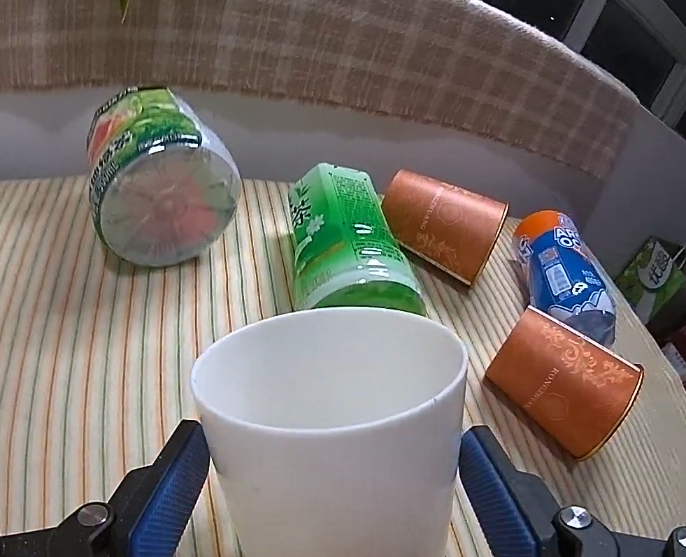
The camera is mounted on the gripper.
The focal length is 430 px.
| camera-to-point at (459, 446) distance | 11 cm |
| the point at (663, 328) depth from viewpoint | 66 cm |
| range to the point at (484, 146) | 43 cm |
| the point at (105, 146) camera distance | 20 cm |
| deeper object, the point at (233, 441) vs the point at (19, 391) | the point at (19, 391) |
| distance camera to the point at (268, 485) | 9 cm |
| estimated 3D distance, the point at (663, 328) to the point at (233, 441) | 86 cm |
